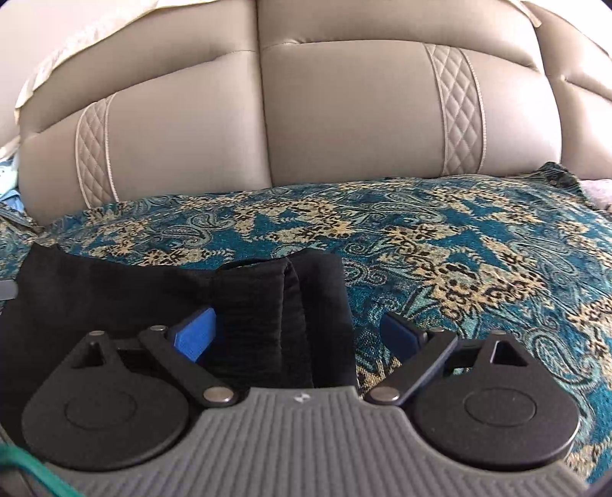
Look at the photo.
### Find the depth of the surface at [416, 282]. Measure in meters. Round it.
0.19 m

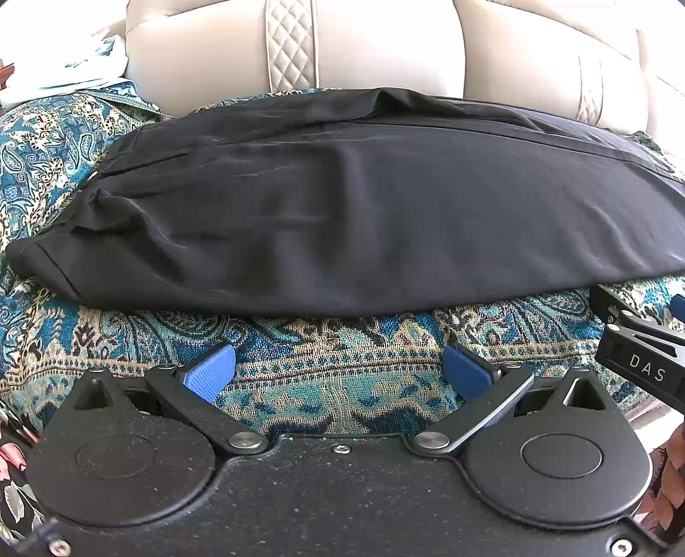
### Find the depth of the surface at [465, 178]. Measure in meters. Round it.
0.23 m

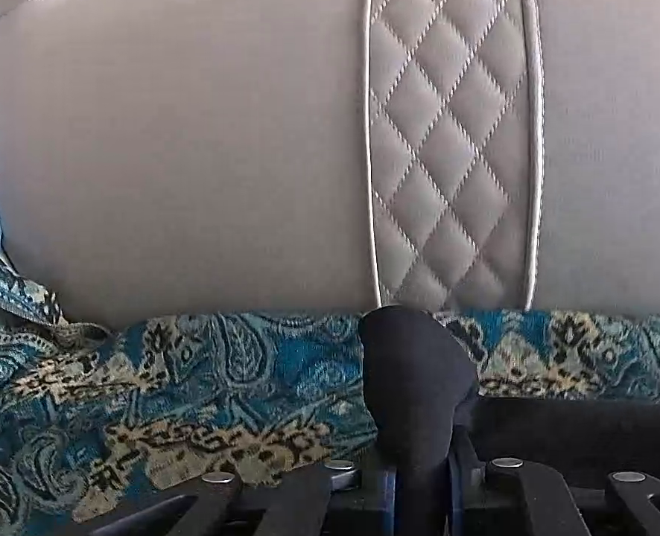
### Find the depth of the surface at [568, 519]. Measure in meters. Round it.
0.07 m

